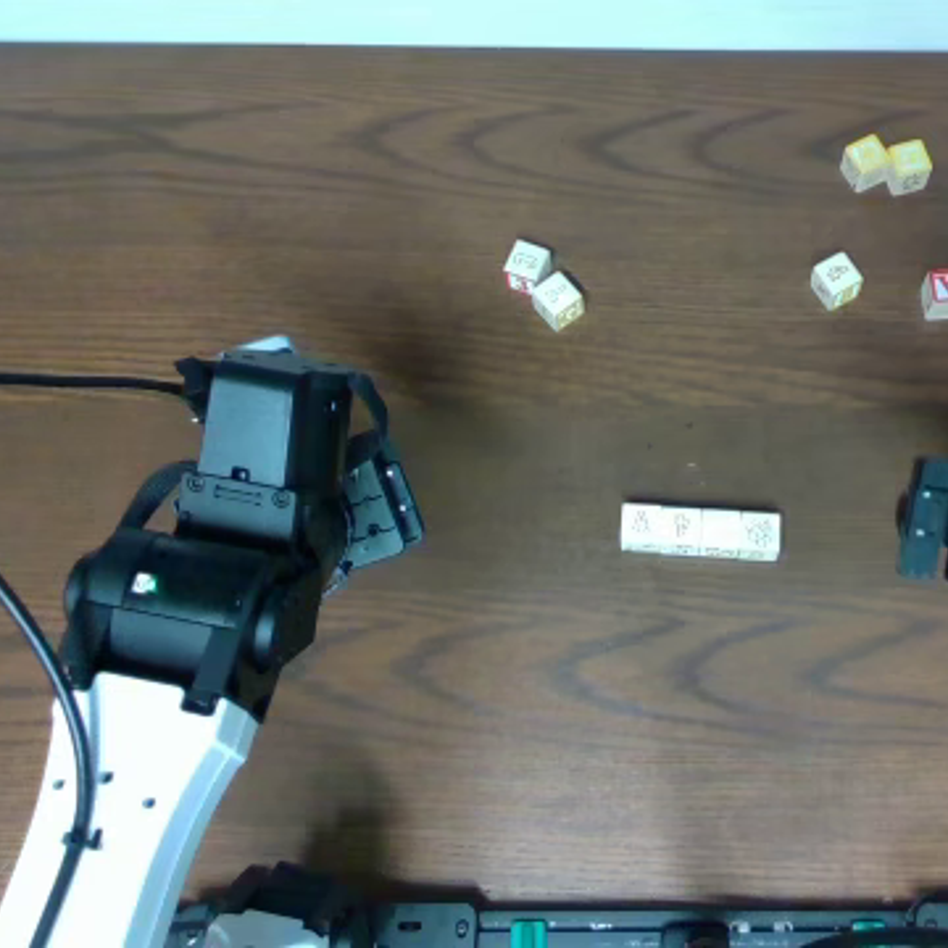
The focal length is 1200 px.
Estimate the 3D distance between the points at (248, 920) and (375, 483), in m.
0.254
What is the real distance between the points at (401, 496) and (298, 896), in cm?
24.1
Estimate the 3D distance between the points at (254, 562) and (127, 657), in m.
0.057
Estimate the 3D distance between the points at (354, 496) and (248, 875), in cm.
24.5
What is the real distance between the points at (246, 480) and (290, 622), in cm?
6.6
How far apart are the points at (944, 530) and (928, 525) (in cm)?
0.9
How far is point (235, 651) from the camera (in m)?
0.455
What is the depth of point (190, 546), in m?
0.479
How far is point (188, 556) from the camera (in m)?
0.473
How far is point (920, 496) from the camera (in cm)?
64.7
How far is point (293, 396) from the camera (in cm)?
51.1
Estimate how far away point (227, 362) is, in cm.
51.1
